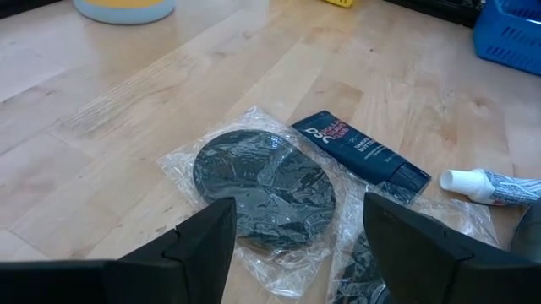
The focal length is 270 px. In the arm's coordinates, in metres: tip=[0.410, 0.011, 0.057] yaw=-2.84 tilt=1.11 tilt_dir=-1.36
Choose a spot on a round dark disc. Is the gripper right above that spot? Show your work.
Round dark disc: at (252, 168)
Going straight down, the gripper lands at: (272, 259)
Offset right in the image ≈ -0.015 m
Offset up in the image ≈ 0.059 m
Image right, in the arm's axes = (cos(yaw), sin(yaw)) = (cos(-2.84), sin(-2.84)) = (-0.955, -0.297)
Image up, in the arm's axes = (-sin(yaw), cos(yaw)) = (0.297, -0.955)
Move = offset right * image right + offset up * image up = -0.015 * (-0.955, -0.297) + 0.059 * (0.297, -0.955) = (0.032, -0.052) m
Goal = tip + move = (0.410, 0.011) + (0.032, -0.052) = (0.442, -0.041) m
Length of the move = sqrt(0.032^2 + (-0.052)^2) = 0.061 m
Lined up (within 0.02 m)? 0.061 >= 0.02, so no
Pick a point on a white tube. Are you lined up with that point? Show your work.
White tube: at (494, 189)
Going straight down, the gripper lands at: (272, 259)
Offset right in the image ≈ 0.151 m
Offset up in the image ≈ 0.048 m
Image right, in the arm's axes = (cos(yaw), sin(yaw)) = (cos(-2.84), sin(-2.84)) = (-0.955, -0.297)
Image up, in the arm's axes = (-sin(yaw), cos(yaw)) = (0.297, -0.955)
Move = offset right * image right + offset up * image up = 0.151 * (-0.955, -0.297) + 0.048 * (0.297, -0.955) = (-0.130, -0.091) m
Goal = tip + move = (0.410, 0.011) + (-0.130, -0.091) = (0.280, -0.080) m
Length of the move = sqrt((-0.130)^2 + (-0.091)^2) = 0.159 m
Lined up (within 0.02 m)? 0.159 >= 0.02, so no
